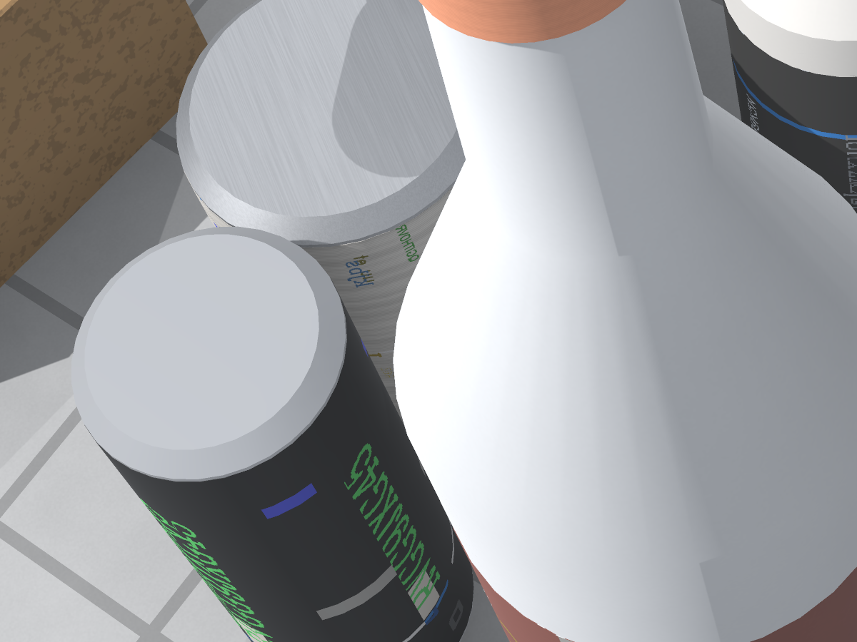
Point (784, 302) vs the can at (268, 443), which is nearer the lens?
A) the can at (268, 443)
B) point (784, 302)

B

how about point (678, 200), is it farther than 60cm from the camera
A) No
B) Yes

A

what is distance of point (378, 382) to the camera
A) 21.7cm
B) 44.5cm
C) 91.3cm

B

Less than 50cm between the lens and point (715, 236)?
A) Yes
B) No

A

